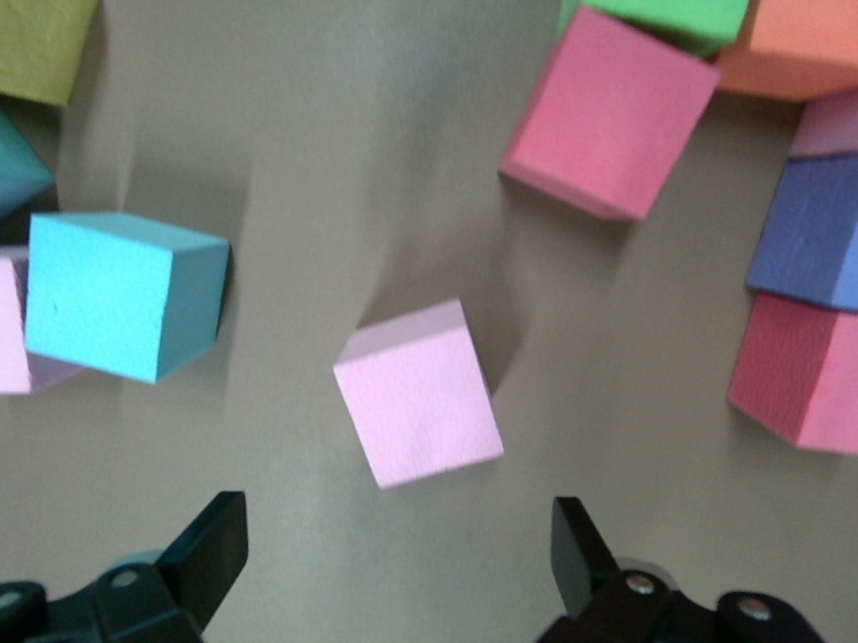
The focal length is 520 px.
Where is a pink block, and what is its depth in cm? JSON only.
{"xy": [409, 375], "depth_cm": 21.9}
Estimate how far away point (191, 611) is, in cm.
11.7
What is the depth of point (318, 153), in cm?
25.9
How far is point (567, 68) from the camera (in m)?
0.19
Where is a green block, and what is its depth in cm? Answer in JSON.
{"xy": [699, 27], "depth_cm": 18.6}
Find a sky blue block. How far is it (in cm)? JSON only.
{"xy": [126, 287], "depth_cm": 21.6}
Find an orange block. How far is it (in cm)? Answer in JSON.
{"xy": [794, 52], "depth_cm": 18.9}
